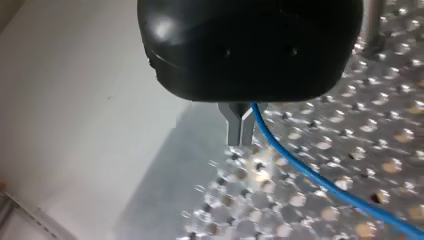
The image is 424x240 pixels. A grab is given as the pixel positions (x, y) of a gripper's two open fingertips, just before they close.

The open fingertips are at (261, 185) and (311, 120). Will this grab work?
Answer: Yes

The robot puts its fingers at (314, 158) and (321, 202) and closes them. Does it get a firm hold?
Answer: No

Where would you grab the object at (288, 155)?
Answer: [[304, 197], [331, 161]]

